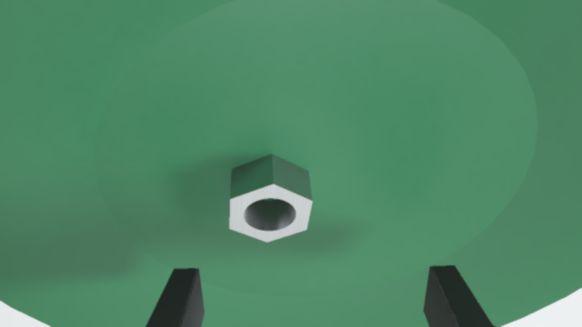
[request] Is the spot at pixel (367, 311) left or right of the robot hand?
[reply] right
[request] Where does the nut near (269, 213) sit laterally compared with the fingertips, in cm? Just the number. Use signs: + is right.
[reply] -1.6
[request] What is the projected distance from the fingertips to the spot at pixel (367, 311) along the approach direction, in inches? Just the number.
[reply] 1.4
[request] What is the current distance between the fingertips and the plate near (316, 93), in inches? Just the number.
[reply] 3.0
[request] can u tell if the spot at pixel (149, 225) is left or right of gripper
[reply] left
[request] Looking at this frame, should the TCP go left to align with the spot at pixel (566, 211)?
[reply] No.
